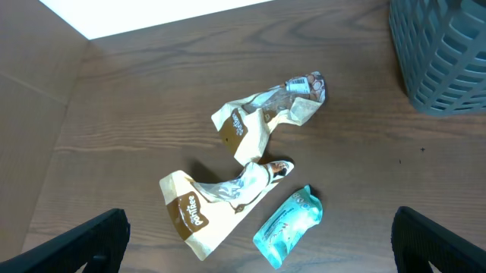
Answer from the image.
Quick question, how long is the teal packet near (298, 215)?
=> Around 112mm.
Before I do anything, I need to know how wide the teal packet near (298, 215) is.
=> Around 51mm.
the tan packet near (247, 118) vs the teal packet near (298, 215), which is further away
=> The tan packet.
